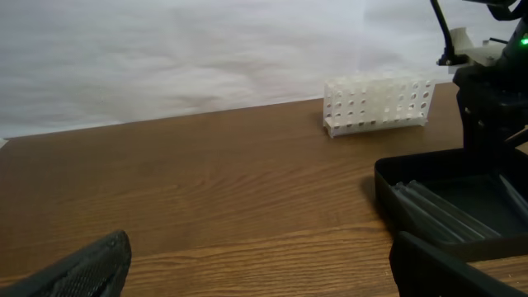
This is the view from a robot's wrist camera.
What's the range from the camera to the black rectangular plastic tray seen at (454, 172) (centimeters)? 35
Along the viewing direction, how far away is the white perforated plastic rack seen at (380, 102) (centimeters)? 45
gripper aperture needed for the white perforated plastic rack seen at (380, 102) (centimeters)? 9
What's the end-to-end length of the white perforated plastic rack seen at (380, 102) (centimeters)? 18
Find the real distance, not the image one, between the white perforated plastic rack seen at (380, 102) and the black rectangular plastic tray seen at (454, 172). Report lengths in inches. 6
